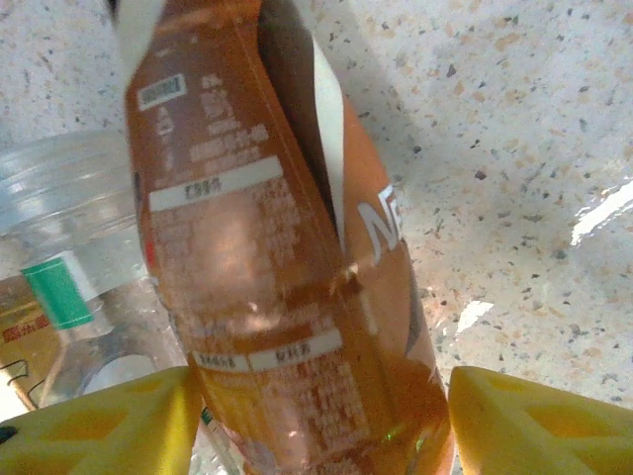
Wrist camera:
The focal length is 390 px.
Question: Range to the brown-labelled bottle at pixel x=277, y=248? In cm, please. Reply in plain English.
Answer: The brown-labelled bottle at pixel x=277, y=248 lies at roughly 6.5 cm from the camera.

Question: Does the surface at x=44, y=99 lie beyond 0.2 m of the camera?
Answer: Nope

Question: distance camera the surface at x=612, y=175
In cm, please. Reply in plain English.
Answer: The surface at x=612, y=175 is at a depth of 8.8 cm.

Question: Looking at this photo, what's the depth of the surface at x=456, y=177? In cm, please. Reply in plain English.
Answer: From the viewpoint of this photo, the surface at x=456, y=177 is 10.0 cm away.

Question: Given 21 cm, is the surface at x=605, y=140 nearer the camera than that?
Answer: Yep

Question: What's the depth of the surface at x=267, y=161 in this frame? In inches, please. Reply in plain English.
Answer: Measured from the camera, the surface at x=267, y=161 is 2.5 in away.

